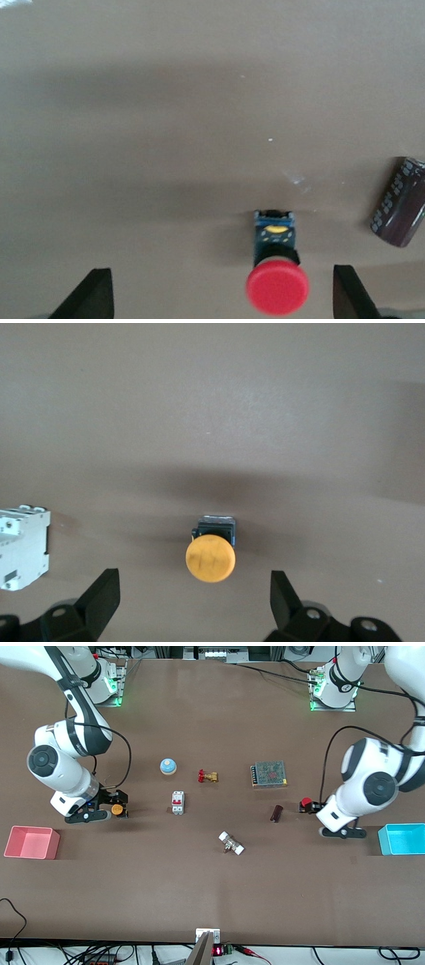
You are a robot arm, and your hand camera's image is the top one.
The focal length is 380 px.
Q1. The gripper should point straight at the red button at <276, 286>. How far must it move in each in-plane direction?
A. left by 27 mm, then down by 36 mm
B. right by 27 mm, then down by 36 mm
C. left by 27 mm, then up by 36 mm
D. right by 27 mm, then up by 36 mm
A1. B

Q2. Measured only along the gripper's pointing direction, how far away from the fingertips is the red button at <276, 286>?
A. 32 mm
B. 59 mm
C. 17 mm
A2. B

